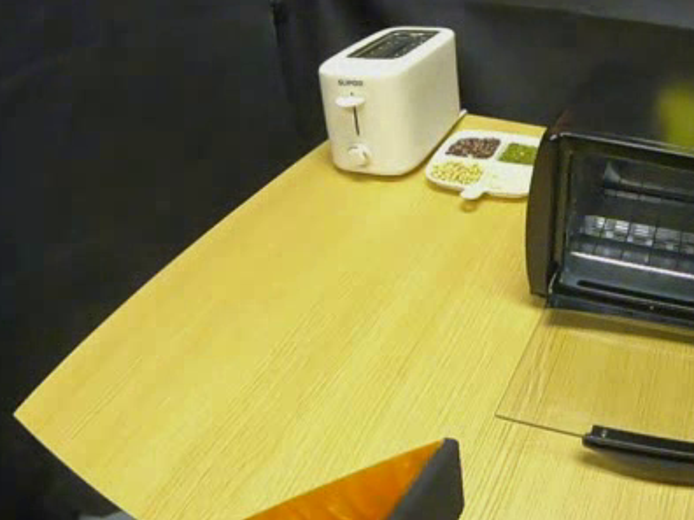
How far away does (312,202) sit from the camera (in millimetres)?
692

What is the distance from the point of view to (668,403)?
36.5 centimetres

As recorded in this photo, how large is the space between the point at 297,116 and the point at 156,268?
42.8 centimetres

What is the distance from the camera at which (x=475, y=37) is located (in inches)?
32.11

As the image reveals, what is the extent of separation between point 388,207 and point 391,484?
543mm

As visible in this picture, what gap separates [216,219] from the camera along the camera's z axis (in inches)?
42.85

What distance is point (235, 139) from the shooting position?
102.7cm

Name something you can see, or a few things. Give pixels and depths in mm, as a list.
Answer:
- door (677,386): 374 mm

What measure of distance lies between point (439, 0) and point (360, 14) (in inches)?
5.95

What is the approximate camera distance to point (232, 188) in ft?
3.533

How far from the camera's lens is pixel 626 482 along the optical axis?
0.326m

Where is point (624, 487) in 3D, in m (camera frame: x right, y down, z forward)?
(0.172, 0.185, 0.323)

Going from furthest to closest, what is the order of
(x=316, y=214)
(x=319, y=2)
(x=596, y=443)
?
(x=319, y=2), (x=316, y=214), (x=596, y=443)

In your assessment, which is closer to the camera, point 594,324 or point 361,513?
point 361,513

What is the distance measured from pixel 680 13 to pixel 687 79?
1.025ft

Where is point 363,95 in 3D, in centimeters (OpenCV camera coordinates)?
(1.0, -21.2, 63.0)

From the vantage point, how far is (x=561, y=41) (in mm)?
747
